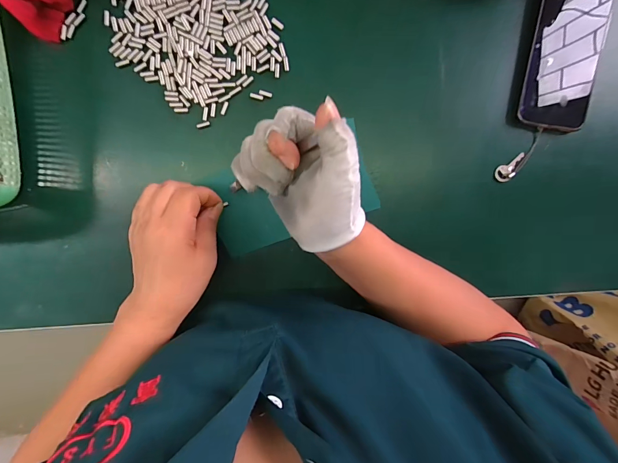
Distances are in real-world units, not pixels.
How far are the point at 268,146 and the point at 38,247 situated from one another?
0.910ft

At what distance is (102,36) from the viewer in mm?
320

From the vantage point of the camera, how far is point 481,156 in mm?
362

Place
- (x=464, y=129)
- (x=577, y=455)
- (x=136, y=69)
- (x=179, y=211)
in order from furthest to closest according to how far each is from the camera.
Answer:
(x=464, y=129), (x=136, y=69), (x=179, y=211), (x=577, y=455)

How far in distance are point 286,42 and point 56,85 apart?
0.787ft

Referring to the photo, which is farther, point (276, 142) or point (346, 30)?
point (346, 30)

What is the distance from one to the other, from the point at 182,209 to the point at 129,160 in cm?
10.9

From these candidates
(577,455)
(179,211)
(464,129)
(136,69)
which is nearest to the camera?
(577,455)

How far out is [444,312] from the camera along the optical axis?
0.984ft

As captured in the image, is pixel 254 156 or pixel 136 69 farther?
pixel 136 69

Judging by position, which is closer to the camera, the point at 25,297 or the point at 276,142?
the point at 276,142

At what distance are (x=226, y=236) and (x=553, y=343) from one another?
2.821 ft

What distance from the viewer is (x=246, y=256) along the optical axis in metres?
0.36

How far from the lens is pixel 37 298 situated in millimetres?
351

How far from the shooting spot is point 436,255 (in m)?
0.41

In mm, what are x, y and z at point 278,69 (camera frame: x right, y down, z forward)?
(-31, -164, 334)

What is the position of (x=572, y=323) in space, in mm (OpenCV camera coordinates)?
(745, 261, 933)

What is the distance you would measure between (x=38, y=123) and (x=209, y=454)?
36.2 centimetres

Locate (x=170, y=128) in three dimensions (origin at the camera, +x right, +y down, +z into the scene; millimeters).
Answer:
(-140, -105, 335)

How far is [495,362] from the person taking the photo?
25.0 centimetres

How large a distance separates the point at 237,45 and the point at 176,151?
12.2 cm

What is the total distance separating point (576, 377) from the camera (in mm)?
764

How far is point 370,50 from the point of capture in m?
0.35
